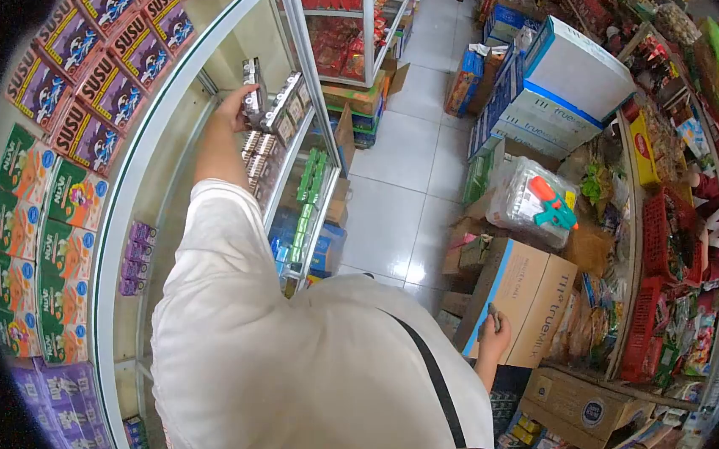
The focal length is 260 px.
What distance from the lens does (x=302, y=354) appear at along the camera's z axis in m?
0.156

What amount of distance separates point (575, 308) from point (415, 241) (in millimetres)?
914

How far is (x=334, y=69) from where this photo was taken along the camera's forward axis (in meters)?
1.036

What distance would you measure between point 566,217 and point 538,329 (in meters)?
0.402

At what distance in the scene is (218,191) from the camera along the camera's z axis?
272mm

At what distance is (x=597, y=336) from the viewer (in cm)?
63.6

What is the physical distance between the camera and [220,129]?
38.2 centimetres

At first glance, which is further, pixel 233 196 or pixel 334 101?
pixel 334 101

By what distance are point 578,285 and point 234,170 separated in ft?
3.805

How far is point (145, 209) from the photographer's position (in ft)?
1.609

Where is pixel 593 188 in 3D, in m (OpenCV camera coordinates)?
(0.966, -0.135, 0.741)

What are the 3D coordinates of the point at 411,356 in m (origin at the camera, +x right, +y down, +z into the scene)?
(0.046, 0.122, 0.213)

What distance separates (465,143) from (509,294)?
3.669 feet

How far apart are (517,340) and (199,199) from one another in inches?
36.26

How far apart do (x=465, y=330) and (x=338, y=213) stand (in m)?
0.708

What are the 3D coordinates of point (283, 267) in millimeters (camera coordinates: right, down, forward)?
(-251, 143, 832)

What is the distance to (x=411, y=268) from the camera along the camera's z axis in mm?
1394

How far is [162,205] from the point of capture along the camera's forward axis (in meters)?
0.564

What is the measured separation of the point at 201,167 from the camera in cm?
34.1
